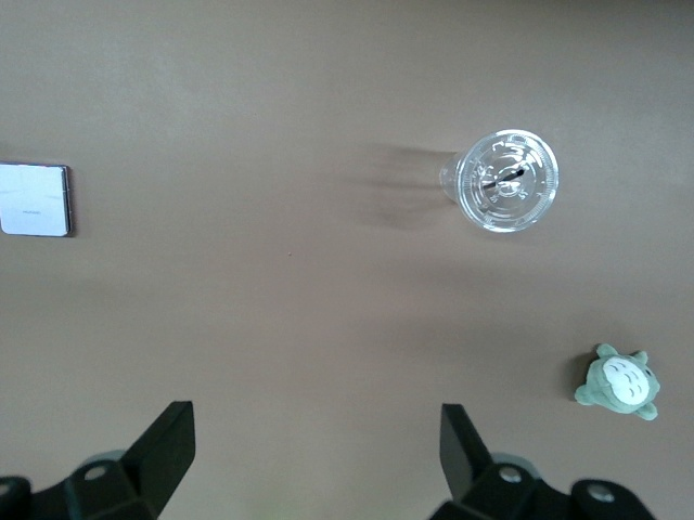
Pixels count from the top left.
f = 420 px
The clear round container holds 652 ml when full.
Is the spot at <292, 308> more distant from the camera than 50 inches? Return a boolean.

false

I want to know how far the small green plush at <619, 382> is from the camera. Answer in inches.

Around 21.6 inches.

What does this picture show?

It shows a robot gripper's view of a plain surface with a phone-like device, a clear round container and a small green plush toy on it.

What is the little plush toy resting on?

A plain greyish-beige surface

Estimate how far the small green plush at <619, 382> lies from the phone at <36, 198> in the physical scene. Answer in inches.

It comes to 30.4 inches.

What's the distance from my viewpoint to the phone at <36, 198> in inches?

It's about 19.6 inches away.

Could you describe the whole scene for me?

A few objects are spread out on a plain greyish-beige surface, seen from above. There's a phone-like device partly cut off at the left edge, a clear glass-like container toward the upper right, and a small green plush with a white belly at the lower right. Two black gripper fingers reach in from the bottom.

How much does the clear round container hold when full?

652 ml

